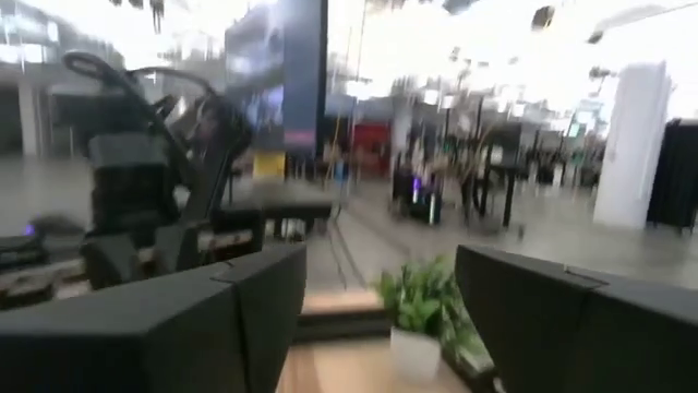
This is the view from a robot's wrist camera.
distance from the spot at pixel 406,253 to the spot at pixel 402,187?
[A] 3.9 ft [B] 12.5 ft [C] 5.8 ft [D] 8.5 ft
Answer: [C] 5.8 ft
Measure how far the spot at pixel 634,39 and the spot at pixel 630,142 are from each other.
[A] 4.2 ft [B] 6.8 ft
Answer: [A] 4.2 ft
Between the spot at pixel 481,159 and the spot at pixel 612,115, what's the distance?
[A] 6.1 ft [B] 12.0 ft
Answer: [A] 6.1 ft
